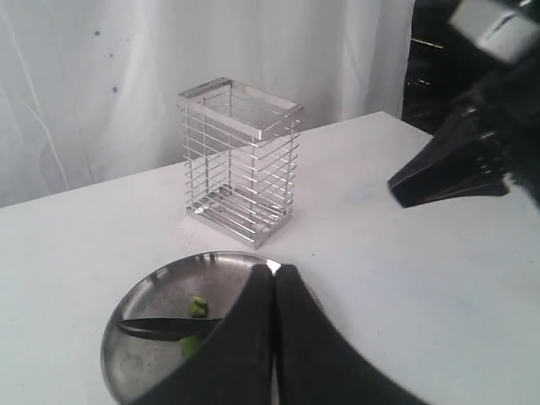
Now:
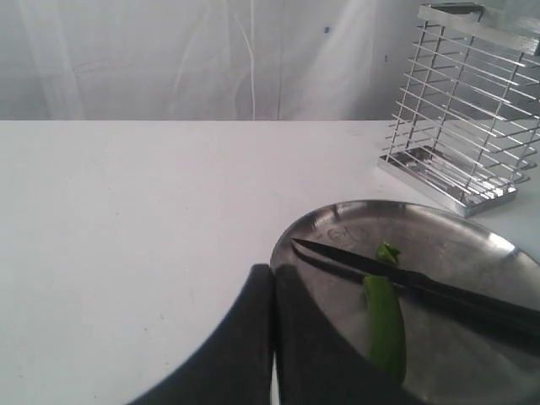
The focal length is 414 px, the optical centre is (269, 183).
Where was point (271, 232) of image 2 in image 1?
[99, 319]
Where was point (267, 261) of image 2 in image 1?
[99, 352]
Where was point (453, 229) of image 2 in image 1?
[246, 264]
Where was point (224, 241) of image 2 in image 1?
[56, 345]
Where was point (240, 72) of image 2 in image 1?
[37, 144]
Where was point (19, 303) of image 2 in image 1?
out of view
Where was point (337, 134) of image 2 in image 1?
[149, 185]
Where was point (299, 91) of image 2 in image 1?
[105, 147]
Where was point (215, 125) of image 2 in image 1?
[24, 204]
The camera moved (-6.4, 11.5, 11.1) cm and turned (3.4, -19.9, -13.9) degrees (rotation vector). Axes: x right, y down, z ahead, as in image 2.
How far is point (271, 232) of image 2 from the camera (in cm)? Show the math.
Same point in image 1: (99, 319)
Lens distortion: small
With the camera's turn undone = (99, 319) rotated by (-3.4, 19.9, 13.9) degrees = (221, 308)
Disparity in y = 308 - 232 = 76 px
Pixels from centre = 308 - 183 = 125 px
Depth = (focal length * move down - pixels from centre * move ahead) / disparity = (414 * 11.5 - 125 * 11.1) / 76 = (4761 - 1387.5) / 76 = 3373.5 / 76 = 44.4 cm
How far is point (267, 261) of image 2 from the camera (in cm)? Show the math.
Same point in image 1: (99, 352)
Lens distortion: small
With the camera's turn undone = (99, 352) rotated by (-3.4, 19.9, 13.9) degrees = (213, 338)
Disparity in y = 338 - 261 = 77 px
Pixels from centre = 338 - 183 = 155 px
Depth = (focal length * move down - pixels from centre * move ahead) / disparity = (414 * 11.5 - 155 * 11.1) / 77 = (4761 - 1720.5) / 77 = 3040.5 / 77 = 39.5 cm
